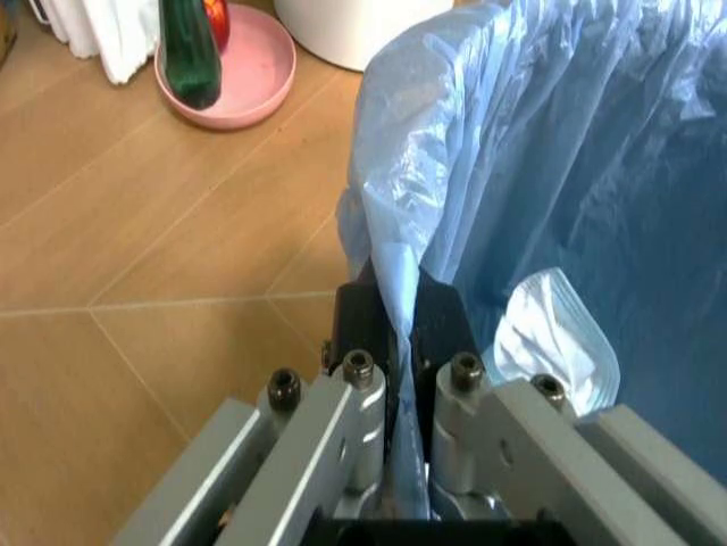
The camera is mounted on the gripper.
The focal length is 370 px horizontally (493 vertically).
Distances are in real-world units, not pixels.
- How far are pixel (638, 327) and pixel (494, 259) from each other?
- 88mm.
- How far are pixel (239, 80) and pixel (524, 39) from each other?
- 538mm.
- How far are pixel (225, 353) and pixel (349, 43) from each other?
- 425mm.
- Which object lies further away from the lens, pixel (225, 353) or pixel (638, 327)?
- Pixel (225, 353).
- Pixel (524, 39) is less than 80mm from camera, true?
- No.
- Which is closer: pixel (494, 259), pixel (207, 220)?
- Pixel (494, 259).
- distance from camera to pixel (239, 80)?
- 586mm.
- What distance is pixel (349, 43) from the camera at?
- 611mm.
